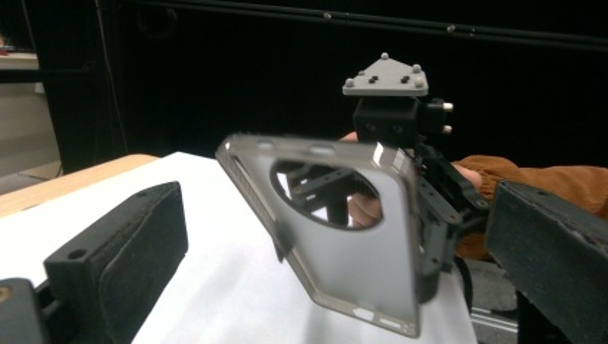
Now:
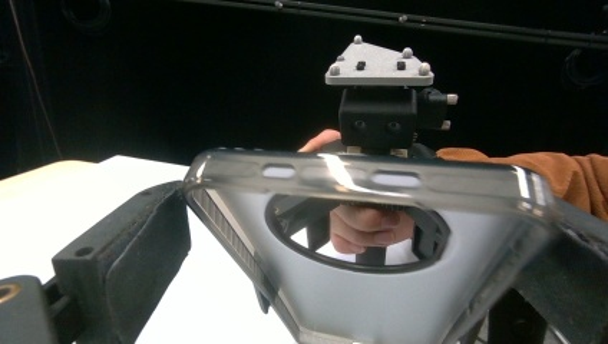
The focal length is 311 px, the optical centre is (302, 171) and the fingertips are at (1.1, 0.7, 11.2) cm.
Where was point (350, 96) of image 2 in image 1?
[364, 104]
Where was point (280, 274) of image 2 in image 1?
[294, 235]
